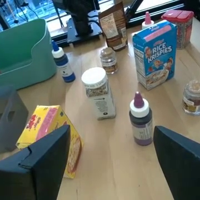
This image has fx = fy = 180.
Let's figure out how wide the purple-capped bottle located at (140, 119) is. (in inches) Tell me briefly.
Best guess: 1.3 in.

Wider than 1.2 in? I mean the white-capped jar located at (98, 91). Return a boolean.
True

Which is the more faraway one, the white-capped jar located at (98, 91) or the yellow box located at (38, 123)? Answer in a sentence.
The white-capped jar is farther.

